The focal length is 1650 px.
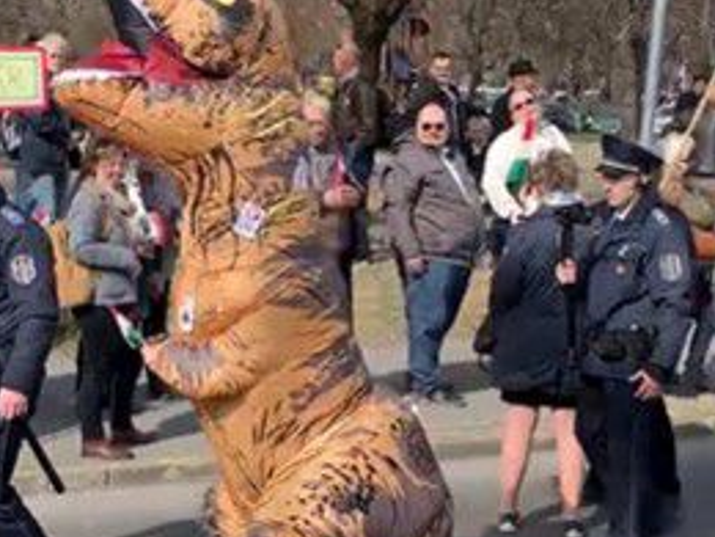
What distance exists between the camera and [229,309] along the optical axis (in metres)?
4.97

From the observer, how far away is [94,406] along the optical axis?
832 centimetres

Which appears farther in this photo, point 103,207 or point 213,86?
point 103,207

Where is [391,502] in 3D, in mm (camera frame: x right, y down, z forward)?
(105, 711, 5022)

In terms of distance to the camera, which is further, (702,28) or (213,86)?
(702,28)

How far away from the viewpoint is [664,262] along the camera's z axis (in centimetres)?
675

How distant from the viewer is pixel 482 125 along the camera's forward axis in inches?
703

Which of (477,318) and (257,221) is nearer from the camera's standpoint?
(257,221)

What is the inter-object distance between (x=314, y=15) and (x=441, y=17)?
87.0ft

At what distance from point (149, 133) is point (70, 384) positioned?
524cm

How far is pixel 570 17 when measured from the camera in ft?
134

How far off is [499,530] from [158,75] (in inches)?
128

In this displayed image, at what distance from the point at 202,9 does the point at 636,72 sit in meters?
19.3

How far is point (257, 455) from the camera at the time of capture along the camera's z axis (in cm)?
507

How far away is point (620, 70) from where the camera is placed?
4257 cm

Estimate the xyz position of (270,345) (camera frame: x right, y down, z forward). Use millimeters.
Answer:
(-259, 231, 4966)

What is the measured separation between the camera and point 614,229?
6.85 meters

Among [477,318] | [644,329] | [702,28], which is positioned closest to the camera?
[644,329]

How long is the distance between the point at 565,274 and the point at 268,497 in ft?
8.02

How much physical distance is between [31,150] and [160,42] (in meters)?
8.60

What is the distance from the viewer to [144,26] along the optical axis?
499 centimetres

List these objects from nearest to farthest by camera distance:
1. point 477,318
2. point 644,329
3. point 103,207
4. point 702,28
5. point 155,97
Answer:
1. point 155,97
2. point 644,329
3. point 103,207
4. point 477,318
5. point 702,28

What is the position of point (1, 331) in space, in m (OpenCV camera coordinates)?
(-1.27, 0.23, 5.95)
